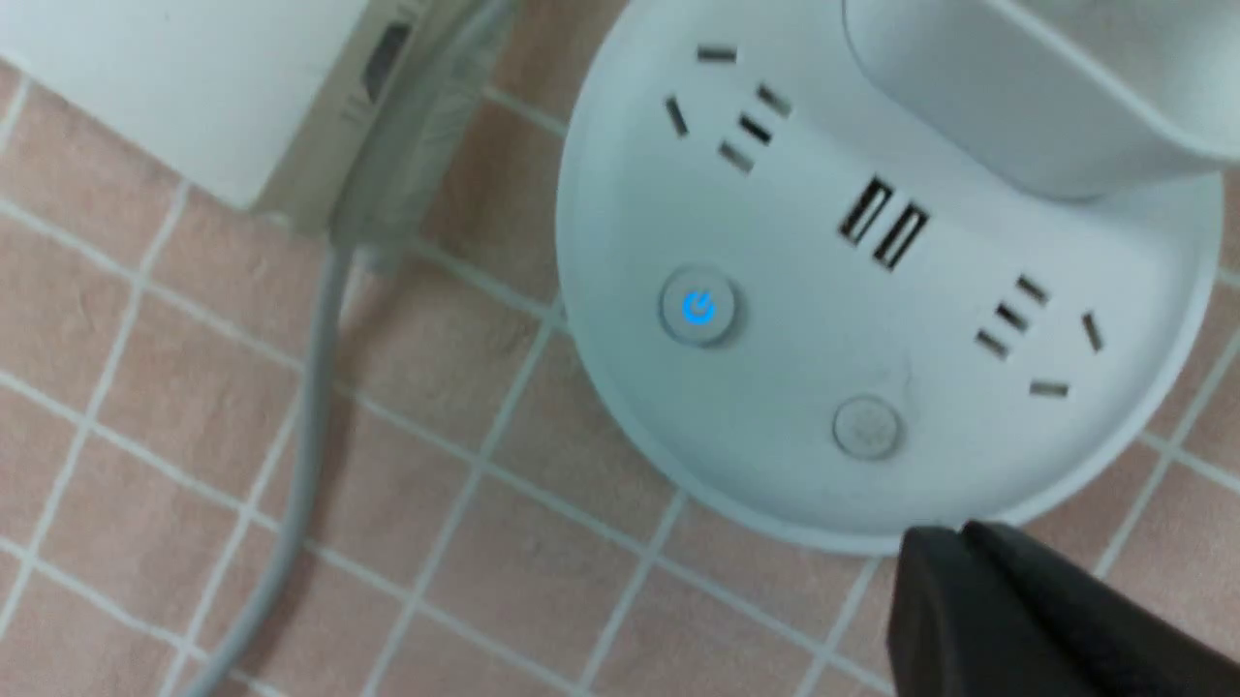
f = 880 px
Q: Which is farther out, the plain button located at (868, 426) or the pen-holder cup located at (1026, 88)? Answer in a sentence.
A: Comparing how far the plain button located at (868, 426) and the pen-holder cup located at (1026, 88) are from the camera, the farther is the plain button.
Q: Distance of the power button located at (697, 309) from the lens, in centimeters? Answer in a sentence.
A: Along the camera's viewing axis, the power button located at (697, 309) is 17.9 cm out.
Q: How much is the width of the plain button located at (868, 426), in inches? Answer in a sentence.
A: The span of the plain button located at (868, 426) from edge to edge is 0.5 in.
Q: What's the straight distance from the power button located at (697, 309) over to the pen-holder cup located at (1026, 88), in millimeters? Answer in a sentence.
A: From the power button located at (697, 309) to the pen-holder cup located at (1026, 88) it is 72 mm.
